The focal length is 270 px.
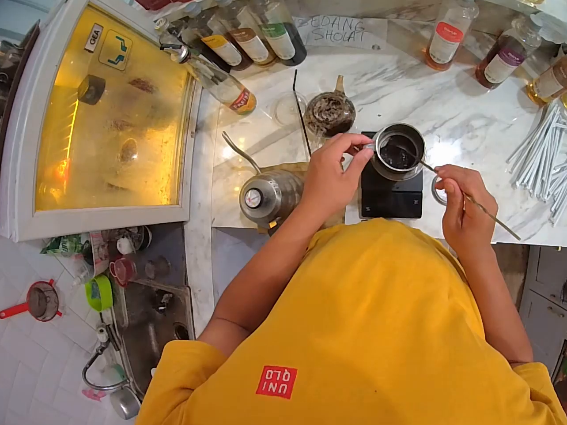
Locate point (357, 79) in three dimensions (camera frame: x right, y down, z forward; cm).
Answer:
(16.1, -31.7, 56.6)

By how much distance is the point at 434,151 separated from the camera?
0.515m

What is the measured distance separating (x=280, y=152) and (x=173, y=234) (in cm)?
36.2

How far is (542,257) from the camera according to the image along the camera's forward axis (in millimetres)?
883

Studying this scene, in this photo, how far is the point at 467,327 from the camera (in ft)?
0.659

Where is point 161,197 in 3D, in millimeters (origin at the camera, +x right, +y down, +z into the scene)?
(-283, -40, 581)

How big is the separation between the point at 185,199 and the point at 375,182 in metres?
0.789

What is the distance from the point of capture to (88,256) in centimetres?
73.7

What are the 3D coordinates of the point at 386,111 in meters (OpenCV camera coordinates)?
(0.222, -0.233, 0.549)

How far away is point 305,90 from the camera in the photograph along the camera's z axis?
0.592 meters

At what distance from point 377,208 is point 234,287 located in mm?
914

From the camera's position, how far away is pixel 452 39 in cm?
36.9

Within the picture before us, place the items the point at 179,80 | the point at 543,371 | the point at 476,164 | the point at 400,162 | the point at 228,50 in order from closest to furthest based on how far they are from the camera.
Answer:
the point at 543,371
the point at 400,162
the point at 476,164
the point at 228,50
the point at 179,80

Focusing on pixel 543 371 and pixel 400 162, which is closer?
pixel 543 371

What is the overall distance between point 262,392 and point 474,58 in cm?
77.1

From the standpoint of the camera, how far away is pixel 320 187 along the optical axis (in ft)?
1.214

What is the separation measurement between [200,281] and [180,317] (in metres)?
0.374

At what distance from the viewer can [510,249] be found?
1030 millimetres

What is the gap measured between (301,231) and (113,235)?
0.686 meters

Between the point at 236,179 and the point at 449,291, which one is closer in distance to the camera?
the point at 449,291

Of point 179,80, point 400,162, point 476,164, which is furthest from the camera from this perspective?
point 179,80

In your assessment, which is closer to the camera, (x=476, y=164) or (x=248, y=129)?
(x=476, y=164)

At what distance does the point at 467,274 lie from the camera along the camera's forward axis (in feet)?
0.971
